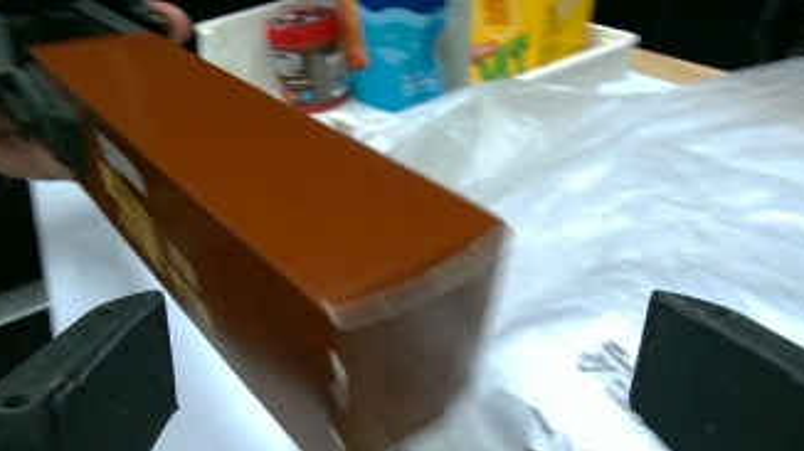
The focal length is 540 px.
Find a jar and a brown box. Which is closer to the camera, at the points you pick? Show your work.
Jar: pixel (302, 30), depth ≈ 46.1 cm
Brown box: pixel (218, 151), depth ≈ 14.1 cm
Compare the depths: 14.1 < 46.1
Answer: brown box
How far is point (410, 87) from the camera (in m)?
0.446
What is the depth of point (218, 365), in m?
0.274
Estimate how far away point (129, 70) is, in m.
0.187
